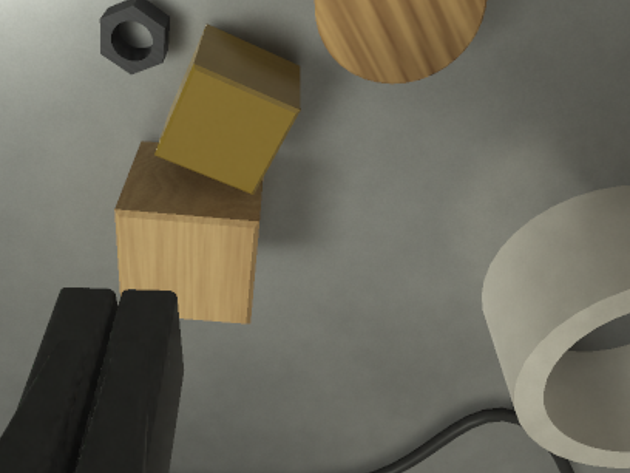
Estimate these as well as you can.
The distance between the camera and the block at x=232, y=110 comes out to 182 millimetres.
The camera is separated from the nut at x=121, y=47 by 198 millimetres.
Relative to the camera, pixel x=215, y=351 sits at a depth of 291 millimetres.
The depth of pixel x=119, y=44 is 198 millimetres.
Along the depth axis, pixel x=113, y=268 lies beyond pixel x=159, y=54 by 66 millimetres.
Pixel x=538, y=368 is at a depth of 227 millimetres.
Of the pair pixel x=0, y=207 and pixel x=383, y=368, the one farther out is pixel x=383, y=368.
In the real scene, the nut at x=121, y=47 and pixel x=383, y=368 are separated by 179 millimetres, point to point.
